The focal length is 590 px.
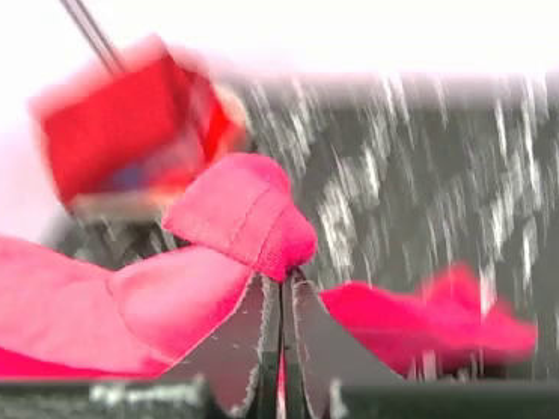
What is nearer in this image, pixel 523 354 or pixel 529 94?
pixel 523 354

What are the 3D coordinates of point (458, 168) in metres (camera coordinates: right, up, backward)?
(0.237, 0.055, -0.775)

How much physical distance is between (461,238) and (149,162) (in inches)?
17.18

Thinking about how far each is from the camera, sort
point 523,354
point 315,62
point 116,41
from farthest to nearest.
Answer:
point 116,41 > point 315,62 > point 523,354

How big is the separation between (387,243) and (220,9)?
0.48m

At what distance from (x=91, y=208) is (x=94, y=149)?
0.13 m

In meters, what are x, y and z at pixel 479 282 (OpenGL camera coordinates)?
(0.224, -0.082, -0.658)

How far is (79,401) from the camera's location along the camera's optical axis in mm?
34

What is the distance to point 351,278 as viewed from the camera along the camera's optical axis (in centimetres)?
72.6

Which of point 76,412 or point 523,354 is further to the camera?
point 523,354

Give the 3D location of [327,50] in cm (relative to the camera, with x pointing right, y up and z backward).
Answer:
(7.7, 25.5, -94.0)

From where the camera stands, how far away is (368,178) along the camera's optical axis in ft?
2.70

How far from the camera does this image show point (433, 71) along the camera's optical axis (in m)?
0.89

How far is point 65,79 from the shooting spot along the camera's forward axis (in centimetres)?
105.2

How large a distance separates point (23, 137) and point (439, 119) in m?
0.68

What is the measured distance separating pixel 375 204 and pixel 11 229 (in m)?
0.62

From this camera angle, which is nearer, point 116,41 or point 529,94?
point 529,94

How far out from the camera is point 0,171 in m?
0.97

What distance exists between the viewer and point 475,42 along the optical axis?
0.82m

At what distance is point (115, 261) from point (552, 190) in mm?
620

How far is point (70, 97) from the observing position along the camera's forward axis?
909 mm

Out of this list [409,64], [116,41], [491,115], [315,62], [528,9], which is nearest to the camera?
[528,9]

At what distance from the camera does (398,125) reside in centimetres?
86.9
